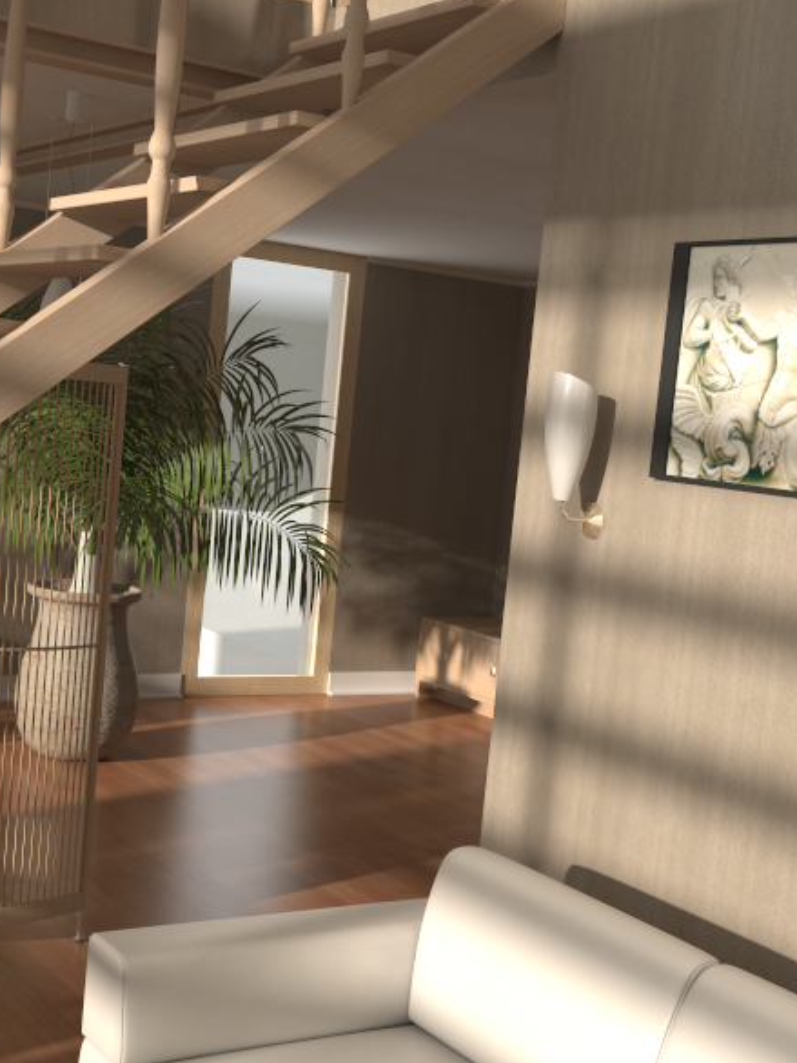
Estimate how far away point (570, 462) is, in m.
3.435
